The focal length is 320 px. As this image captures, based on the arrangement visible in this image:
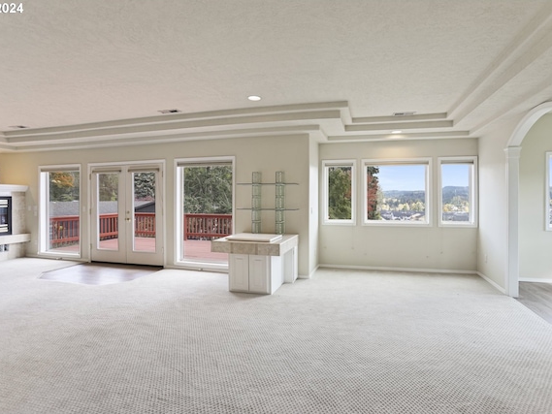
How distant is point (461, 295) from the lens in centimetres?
433

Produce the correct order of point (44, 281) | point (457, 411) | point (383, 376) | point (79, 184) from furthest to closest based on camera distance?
point (79, 184) → point (44, 281) → point (383, 376) → point (457, 411)

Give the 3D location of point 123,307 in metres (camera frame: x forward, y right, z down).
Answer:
(3.98, -1.85, 1.23)

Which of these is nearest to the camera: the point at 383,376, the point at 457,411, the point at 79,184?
the point at 457,411

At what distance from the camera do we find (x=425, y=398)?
2.13 m

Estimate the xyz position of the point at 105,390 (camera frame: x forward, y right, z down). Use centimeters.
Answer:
(231, -120, 129)

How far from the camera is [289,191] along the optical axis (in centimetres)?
533

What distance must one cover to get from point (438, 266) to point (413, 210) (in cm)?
109

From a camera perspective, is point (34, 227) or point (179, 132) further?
point (34, 227)

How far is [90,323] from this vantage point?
350 centimetres

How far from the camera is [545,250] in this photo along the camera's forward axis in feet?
16.2

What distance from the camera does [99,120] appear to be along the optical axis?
17.8 ft

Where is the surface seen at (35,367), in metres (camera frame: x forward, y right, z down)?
(2.61, -1.89, 1.27)

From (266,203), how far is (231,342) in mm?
2796

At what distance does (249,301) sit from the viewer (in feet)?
13.8

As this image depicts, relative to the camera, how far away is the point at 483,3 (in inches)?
81.2

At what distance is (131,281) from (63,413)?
330 cm

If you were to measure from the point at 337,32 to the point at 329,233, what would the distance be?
13.8 ft

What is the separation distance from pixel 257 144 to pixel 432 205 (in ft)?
11.0

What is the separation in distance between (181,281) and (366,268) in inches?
130

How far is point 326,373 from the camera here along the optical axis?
2.45 m

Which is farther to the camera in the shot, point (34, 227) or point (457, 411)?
point (34, 227)

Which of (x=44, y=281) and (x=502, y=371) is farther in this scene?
(x=44, y=281)
